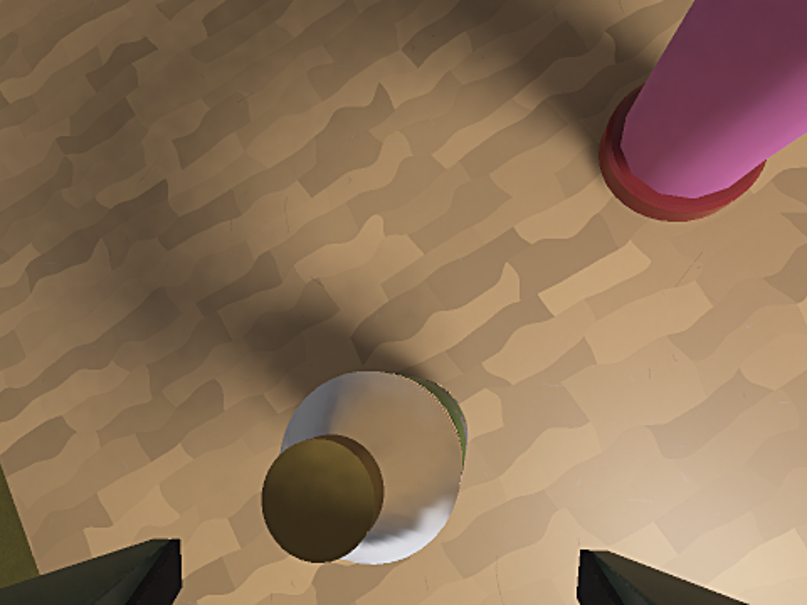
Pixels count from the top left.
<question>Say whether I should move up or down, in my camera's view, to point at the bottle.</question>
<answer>Up.</answer>
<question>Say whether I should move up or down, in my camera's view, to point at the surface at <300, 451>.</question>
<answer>Up.</answer>
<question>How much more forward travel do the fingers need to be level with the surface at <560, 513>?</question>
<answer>6.3 inches.</answer>
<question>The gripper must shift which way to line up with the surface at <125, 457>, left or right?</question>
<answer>Left.</answer>
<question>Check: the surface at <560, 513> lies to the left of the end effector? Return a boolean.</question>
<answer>False</answer>
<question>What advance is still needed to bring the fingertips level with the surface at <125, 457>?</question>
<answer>8.5 inches.</answer>
